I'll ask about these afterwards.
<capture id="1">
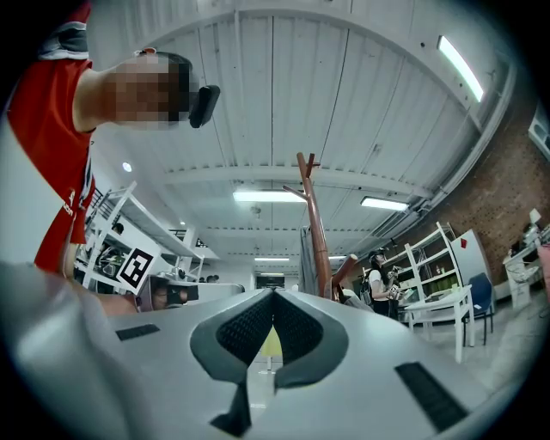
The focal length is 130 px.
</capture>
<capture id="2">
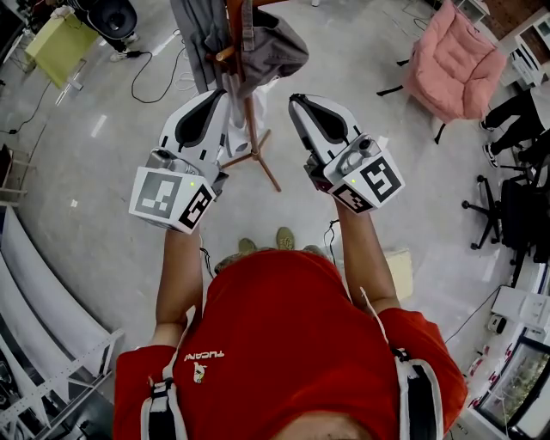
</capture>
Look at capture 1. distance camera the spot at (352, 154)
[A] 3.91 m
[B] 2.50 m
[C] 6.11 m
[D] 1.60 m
D
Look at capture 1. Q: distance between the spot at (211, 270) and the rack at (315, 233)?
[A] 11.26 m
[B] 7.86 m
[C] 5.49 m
C
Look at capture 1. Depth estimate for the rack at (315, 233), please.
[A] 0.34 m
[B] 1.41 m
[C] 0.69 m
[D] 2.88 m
A
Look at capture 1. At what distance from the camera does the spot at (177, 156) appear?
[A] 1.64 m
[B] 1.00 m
A
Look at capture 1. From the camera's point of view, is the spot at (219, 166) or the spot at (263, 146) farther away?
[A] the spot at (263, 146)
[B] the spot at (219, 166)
B
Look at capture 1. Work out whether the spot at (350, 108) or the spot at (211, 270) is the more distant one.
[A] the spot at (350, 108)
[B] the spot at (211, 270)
B
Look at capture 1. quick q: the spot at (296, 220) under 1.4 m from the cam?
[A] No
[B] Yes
A
